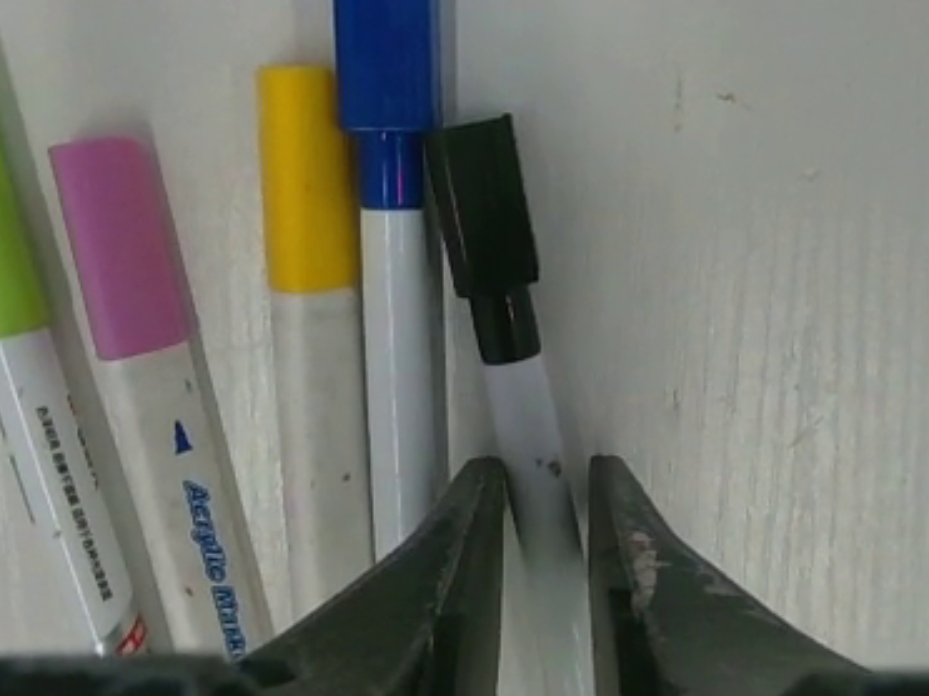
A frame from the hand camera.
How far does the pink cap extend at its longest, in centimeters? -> 3.0 centimetres end to end.
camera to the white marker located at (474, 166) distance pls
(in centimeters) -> It's about 13.1 centimetres away.
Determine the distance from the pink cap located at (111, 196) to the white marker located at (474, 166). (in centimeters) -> 5.0 centimetres
